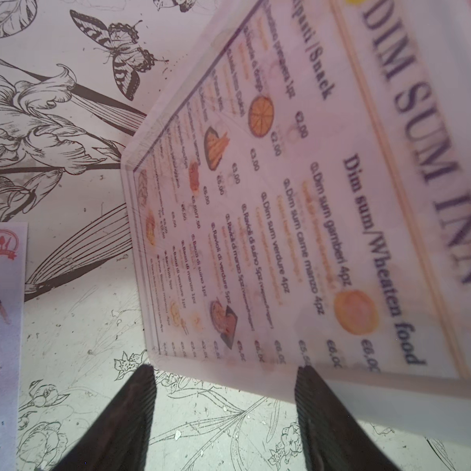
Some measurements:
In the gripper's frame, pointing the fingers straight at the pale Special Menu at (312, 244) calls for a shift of 1.2 inches to the right and 1.6 inches up.
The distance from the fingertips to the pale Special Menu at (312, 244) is 2.2 inches.
